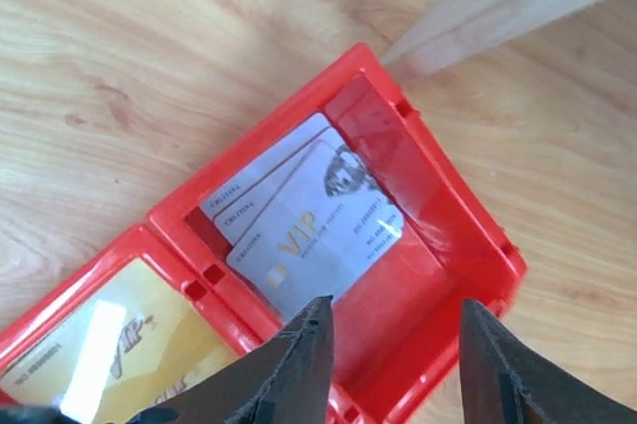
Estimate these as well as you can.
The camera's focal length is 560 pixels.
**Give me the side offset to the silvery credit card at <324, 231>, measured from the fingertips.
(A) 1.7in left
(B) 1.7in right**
A

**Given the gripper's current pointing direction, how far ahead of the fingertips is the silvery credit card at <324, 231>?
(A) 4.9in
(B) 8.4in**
A

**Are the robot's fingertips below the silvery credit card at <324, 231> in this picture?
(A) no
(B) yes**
B

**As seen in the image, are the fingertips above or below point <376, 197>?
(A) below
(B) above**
A

